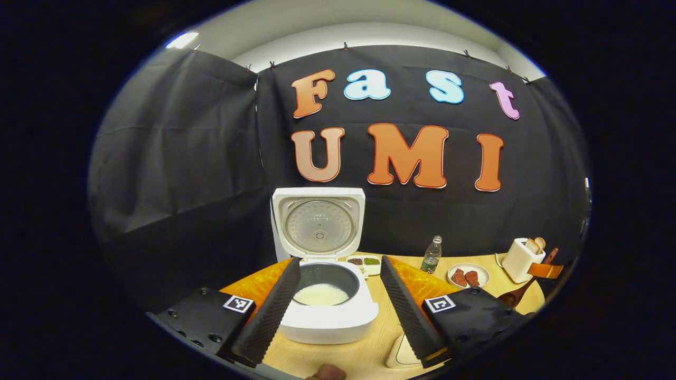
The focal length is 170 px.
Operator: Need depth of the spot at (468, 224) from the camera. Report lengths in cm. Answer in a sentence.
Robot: The depth is 58.0 centimetres.
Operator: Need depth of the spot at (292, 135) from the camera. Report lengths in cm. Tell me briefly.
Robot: 92.5 centimetres, roughly.
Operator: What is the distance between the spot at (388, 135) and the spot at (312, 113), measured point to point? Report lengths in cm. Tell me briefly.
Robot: approx 45.1 centimetres
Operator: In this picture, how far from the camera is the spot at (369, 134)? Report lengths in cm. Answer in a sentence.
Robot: It's about 72.7 centimetres away.
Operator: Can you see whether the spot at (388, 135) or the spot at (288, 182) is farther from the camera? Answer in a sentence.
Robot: The spot at (288, 182) is further.
